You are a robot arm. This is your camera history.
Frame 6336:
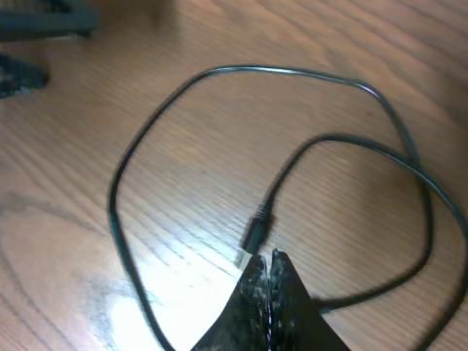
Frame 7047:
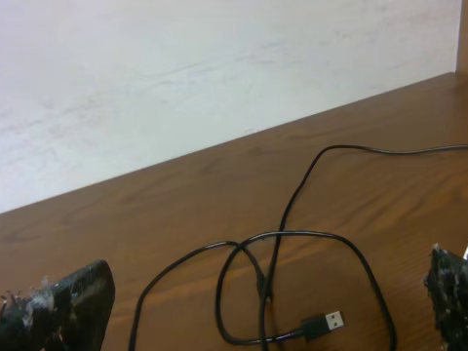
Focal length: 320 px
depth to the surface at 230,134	612 millimetres
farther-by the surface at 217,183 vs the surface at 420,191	141 millimetres
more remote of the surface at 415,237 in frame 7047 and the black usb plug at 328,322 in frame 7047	the surface at 415,237 in frame 7047
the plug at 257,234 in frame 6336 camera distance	208 millimetres
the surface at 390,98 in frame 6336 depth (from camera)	199 millimetres
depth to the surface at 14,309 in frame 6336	245 millimetres
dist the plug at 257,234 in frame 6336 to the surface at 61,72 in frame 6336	200 millimetres
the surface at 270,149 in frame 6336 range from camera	214 millimetres
